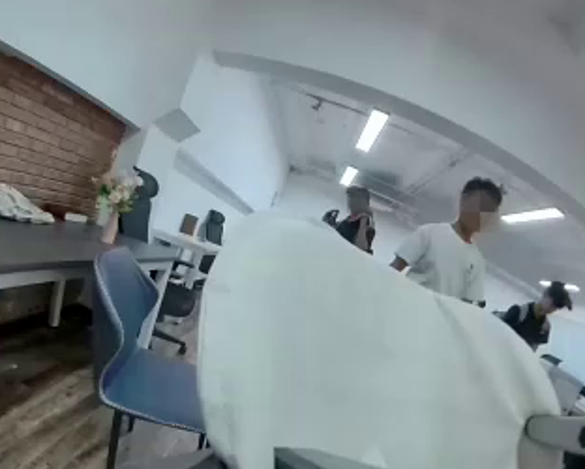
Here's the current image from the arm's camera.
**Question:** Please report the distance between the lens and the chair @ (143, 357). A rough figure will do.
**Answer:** 0.9 metres

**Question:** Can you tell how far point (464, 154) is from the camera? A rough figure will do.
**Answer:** 4.1 metres

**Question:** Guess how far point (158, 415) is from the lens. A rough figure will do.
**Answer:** 0.6 metres

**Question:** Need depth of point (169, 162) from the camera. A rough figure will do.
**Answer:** 2.1 metres

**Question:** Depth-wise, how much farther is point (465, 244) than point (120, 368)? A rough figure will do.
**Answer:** 0.7 metres

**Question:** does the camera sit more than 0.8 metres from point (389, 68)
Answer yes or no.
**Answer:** yes

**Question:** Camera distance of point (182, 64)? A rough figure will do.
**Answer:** 1.7 metres

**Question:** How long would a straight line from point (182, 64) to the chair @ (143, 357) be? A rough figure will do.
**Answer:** 1.8 metres

